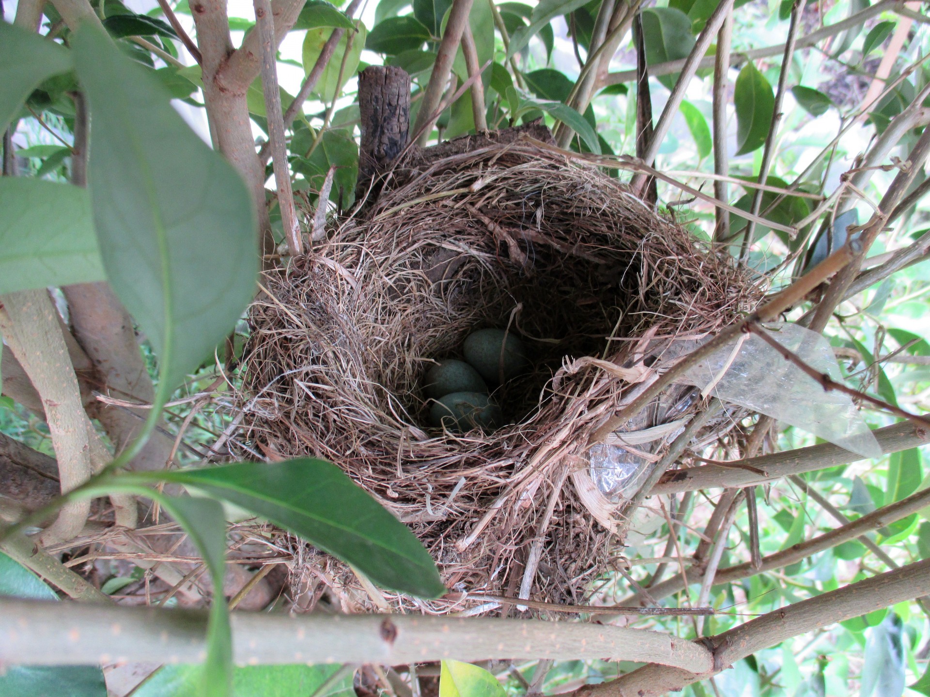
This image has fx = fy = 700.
Q1. Hey, how wide's the dark tree stump (centimeters)?
A1. 1.9 centimetres

